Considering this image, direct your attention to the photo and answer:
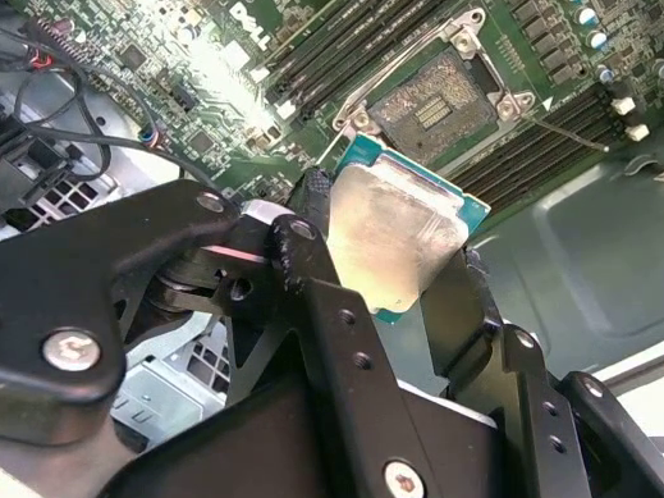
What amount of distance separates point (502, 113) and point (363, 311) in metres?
0.240

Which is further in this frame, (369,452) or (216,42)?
(216,42)

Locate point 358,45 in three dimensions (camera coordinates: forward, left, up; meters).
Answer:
(0.279, -0.015, 0.110)

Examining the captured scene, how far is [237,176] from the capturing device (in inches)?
12.95

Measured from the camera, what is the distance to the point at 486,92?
0.287m

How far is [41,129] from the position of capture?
11.58 inches

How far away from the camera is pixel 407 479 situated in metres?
0.062

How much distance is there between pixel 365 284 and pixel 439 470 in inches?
3.31

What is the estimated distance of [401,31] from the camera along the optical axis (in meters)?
0.274

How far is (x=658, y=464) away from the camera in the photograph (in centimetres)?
9.1

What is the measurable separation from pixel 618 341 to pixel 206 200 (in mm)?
196

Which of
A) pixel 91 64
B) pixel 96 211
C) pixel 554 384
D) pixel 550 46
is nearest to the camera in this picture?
pixel 96 211

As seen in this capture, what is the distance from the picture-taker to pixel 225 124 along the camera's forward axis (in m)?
0.310

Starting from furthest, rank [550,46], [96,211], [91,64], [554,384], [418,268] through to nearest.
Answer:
[91,64] > [550,46] > [418,268] > [554,384] > [96,211]

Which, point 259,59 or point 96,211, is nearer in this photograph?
point 96,211

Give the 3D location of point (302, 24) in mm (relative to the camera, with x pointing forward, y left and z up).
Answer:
(277, 16, 120)

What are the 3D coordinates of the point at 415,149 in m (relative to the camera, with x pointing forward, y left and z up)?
(0.308, -0.051, 0.060)

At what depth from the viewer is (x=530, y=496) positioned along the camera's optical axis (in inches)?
2.74

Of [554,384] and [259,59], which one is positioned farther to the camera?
[259,59]

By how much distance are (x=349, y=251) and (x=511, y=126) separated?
0.642 feet

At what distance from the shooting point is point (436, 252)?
0.148 metres

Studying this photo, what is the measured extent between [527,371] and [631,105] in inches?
9.26
